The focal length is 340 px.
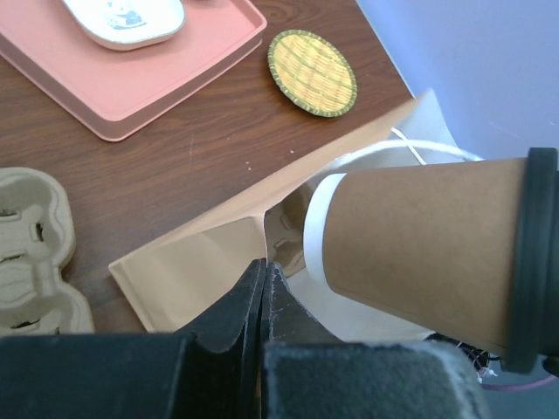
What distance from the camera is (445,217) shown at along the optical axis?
0.401ft

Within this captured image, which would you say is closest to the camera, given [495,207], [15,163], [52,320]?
[495,207]

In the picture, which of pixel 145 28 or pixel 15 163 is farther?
pixel 145 28

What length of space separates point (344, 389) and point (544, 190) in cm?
11.0

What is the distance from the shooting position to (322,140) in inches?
23.03

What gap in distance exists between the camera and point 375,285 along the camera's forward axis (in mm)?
143

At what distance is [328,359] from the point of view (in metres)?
0.03

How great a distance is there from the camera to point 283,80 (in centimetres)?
56.6

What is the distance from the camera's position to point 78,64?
421 millimetres

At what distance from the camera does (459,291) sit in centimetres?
11.8

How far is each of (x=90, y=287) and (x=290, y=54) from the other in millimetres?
483

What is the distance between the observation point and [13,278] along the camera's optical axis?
28.3 cm

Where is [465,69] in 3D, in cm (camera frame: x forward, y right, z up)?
(70.8, 38.0, 30.0)

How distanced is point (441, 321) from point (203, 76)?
467 mm

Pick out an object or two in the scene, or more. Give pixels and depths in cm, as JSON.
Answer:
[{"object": "pink tray", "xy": [175, 78], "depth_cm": 47.3}, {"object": "table", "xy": [175, 175], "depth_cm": 44.6}, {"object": "woven coaster", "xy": [312, 72], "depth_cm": 61.3}, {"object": "cardboard cup carrier", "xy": [34, 253], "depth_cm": 33.0}]

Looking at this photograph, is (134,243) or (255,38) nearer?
(134,243)

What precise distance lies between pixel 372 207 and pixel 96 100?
407 mm

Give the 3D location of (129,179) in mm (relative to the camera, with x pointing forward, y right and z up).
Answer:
(419, -192, 41)
